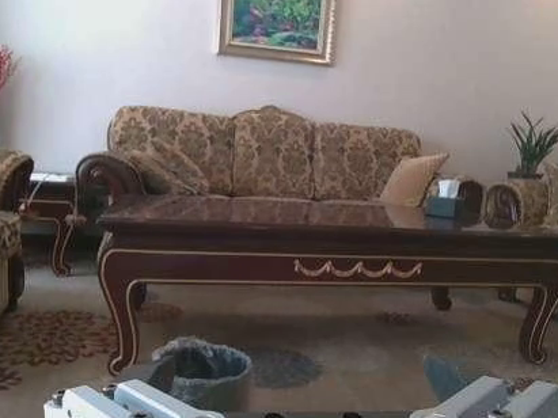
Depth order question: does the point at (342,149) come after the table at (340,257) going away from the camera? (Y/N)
Y

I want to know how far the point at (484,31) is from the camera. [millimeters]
Roughly 4102mm

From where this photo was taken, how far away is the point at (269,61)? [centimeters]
Roughly 378.6cm

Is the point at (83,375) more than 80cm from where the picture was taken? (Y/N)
Y

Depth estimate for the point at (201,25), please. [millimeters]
Roughly 3660mm

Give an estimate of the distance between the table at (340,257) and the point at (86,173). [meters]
Roughly 1.518m

